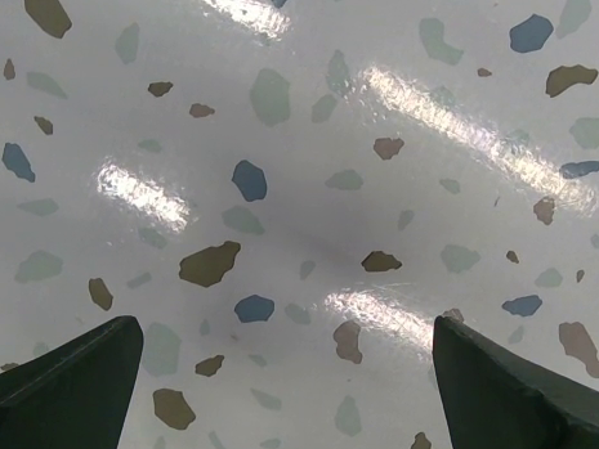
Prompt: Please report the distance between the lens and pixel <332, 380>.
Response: 20.7 cm

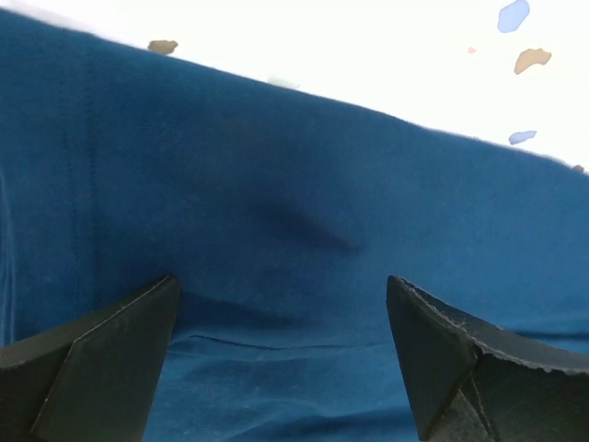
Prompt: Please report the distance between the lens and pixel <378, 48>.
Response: 13.2 cm

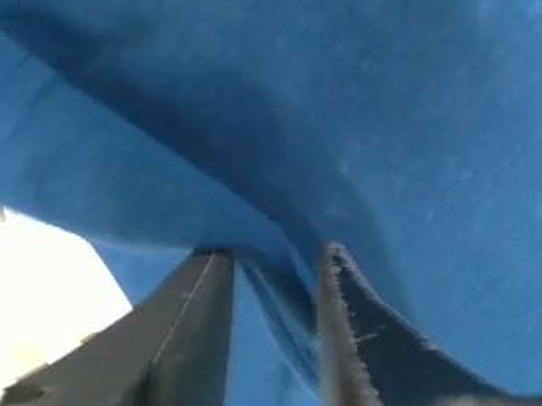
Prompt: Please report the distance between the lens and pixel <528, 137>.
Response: 16.7 cm

